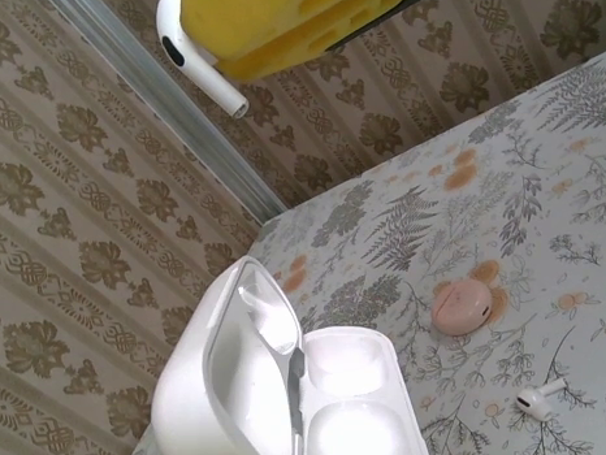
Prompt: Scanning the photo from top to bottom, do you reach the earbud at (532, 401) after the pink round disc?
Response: yes

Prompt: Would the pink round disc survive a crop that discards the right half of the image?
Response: no

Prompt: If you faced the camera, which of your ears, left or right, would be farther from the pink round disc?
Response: right

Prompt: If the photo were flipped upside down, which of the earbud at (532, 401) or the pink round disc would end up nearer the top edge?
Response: the earbud

